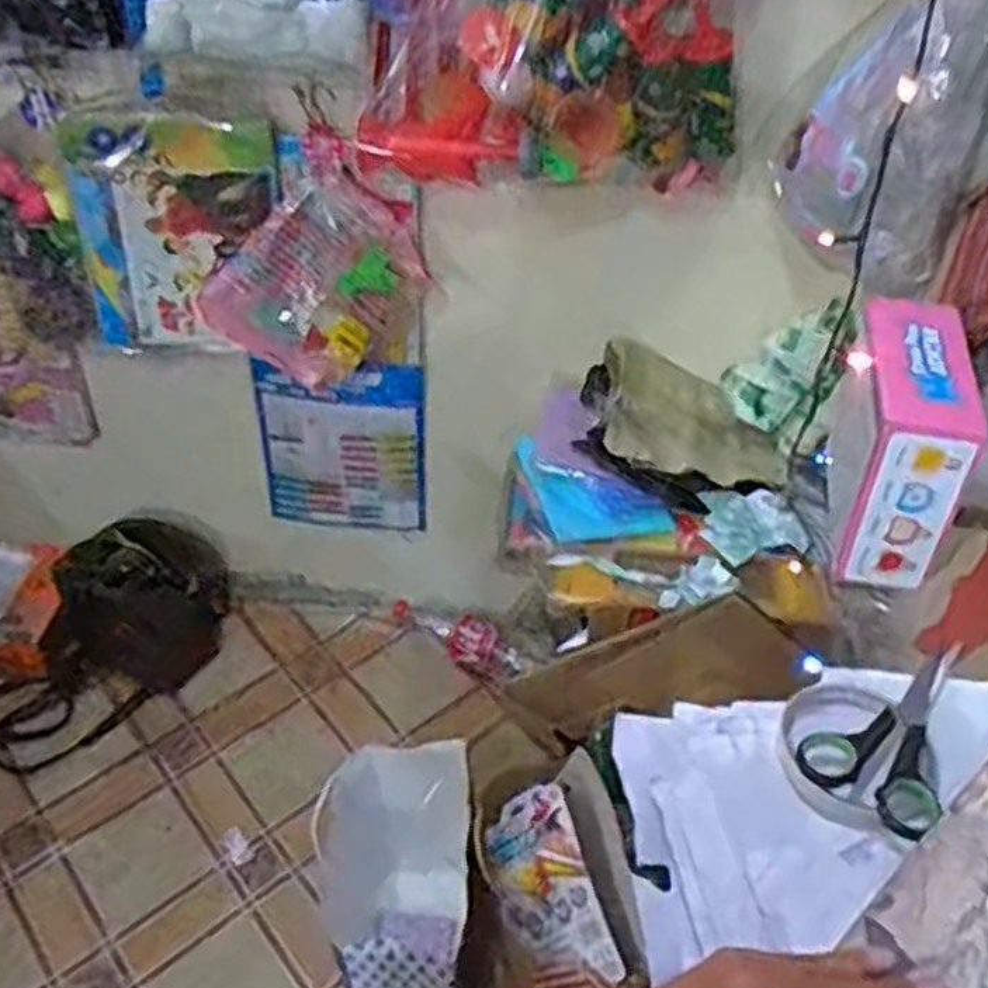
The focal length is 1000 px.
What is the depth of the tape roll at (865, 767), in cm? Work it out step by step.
Edges: (858, 683), (858, 829)
True size ~ 8.0 cm
Size in pixels = 829 - 683 = 146 px
Distance = focal length * true size / size in pixels = 1000 * 8.0 / 146 = 54.8 cm
